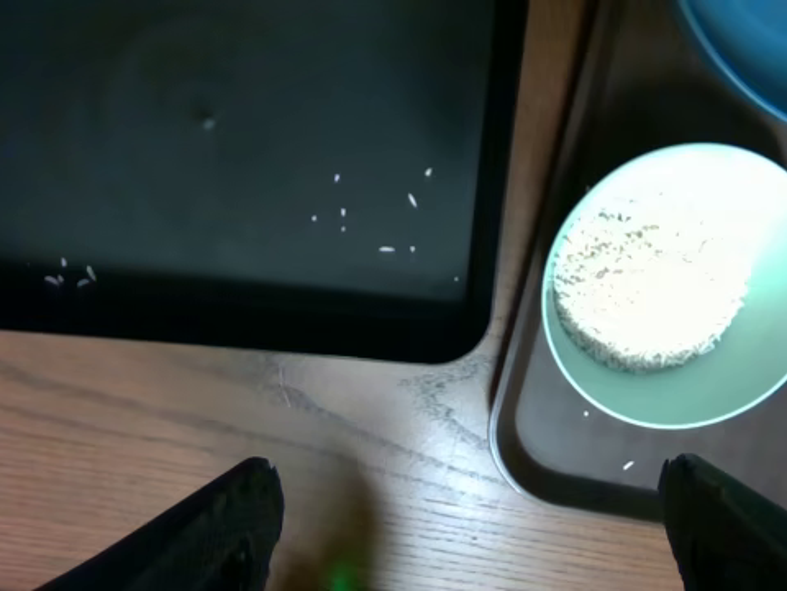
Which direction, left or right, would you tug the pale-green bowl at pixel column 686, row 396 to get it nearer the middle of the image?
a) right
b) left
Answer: b)
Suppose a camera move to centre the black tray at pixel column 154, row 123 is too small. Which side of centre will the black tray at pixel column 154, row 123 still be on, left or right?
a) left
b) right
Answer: a)
